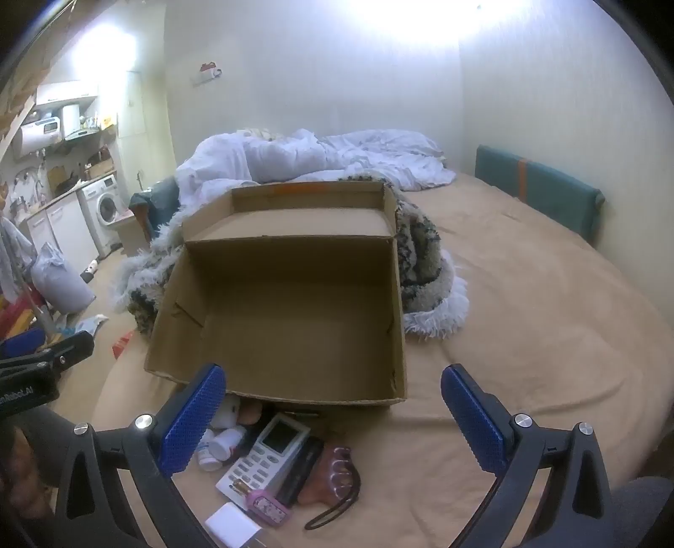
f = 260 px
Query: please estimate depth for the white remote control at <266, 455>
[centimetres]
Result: 22.8 cm
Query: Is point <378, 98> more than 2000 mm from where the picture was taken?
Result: no
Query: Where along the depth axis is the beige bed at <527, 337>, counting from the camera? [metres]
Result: 0.336 m
